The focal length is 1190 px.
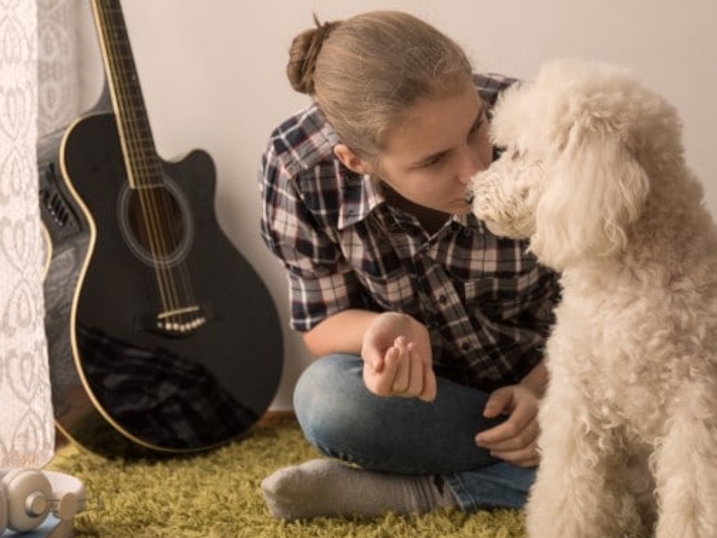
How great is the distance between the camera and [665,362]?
1.53 metres

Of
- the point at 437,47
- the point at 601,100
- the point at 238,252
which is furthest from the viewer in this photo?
the point at 238,252

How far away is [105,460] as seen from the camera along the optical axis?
2357 mm

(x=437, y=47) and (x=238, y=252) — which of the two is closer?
(x=437, y=47)

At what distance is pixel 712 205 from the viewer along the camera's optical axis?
2525mm

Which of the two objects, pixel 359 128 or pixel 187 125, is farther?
pixel 187 125

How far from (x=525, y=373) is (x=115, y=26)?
1.10 metres

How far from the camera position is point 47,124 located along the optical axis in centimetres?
260

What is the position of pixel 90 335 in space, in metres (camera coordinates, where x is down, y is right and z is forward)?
(0.13, -0.52, 2.32)

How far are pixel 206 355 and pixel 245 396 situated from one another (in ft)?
0.41

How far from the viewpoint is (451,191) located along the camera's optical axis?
1.77 meters

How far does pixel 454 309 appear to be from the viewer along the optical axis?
6.66 ft

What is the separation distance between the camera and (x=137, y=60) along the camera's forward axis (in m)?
2.64

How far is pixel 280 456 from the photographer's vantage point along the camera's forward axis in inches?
93.2

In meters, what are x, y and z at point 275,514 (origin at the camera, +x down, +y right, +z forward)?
(0.41, -0.14, 1.96)

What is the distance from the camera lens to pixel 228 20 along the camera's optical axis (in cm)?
260

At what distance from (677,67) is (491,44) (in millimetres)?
389

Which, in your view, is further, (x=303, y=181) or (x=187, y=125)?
(x=187, y=125)

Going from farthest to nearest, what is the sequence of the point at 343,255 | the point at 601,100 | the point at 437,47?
the point at 343,255 → the point at 437,47 → the point at 601,100

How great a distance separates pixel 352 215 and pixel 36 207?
59 centimetres

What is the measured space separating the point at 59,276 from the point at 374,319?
775 mm

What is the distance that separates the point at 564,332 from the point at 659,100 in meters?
0.33

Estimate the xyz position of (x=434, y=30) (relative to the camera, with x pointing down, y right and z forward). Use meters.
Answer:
(-0.36, 0.11, 1.80)
